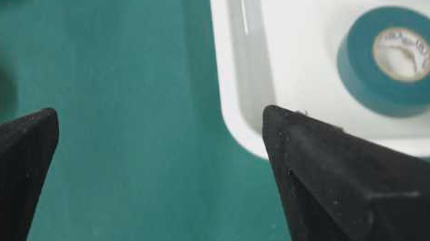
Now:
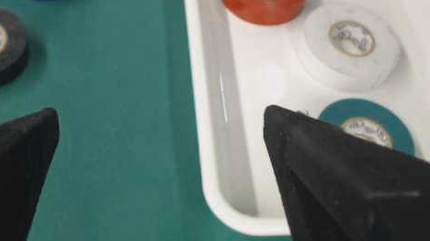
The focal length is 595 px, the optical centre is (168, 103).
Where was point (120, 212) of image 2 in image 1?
[131, 135]
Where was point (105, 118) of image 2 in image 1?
[111, 32]
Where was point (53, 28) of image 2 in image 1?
out of view
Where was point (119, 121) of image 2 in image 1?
[128, 35]
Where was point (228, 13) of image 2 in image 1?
out of view
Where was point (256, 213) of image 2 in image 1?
hidden
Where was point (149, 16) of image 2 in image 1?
out of view
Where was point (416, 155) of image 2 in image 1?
out of view
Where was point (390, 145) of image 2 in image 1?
out of view
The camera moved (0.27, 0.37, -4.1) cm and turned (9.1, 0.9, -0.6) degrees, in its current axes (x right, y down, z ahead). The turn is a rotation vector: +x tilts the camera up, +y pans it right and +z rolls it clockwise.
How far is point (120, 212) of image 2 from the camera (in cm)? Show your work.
Same point in image 1: (131, 135)
Lens distortion: small
Corrected for the turn = (131, 135) rotated by (-9.1, -0.9, 0.6) degrees = (120, 231)
Parallax in y = 231 - 212 = 19 px
Pixels from centre = 231 - 103 = 128 px
Depth = (focal length · move down - pixels from centre · move ahead) / parallax = (595 · 0.37 - 128 · (-4.1)) / 19 = (220.15 - (-524.8)) / 19 = 744.95 / 19 = 39.2 cm
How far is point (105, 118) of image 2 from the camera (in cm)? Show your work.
Same point in image 1: (111, 32)
Lens distortion: small
Corrected for the turn = (111, 32) rotated by (-9.1, -0.9, 0.6) degrees = (102, 126)
Parallax in y = 126 - 118 = 8 px, too small to triangulate
Depth by eye ≈ 42.1 cm
